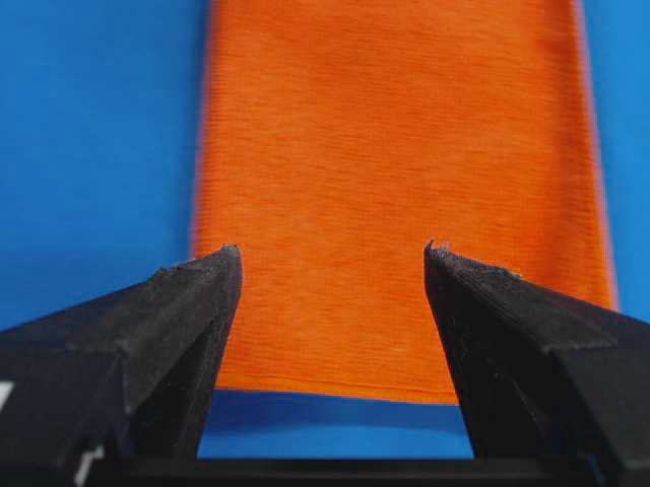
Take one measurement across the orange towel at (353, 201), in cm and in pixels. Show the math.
Physical size ≈ 15.4 cm
Edges: (198, 201), (597, 201)
Size in pixels = 597 - 198 = 399 px
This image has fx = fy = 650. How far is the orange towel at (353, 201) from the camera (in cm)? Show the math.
Distance from the camera = focal length × physical size / size in pixels = 650 × 15.4 / 399 = 25.1 cm
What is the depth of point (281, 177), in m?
0.245
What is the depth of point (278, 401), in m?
0.228
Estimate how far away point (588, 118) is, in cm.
26.2
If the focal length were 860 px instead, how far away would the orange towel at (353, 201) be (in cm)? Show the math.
Distance from the camera = focal length × physical size / size in pixels = 860 × 15.4 / 399 = 33.2 cm
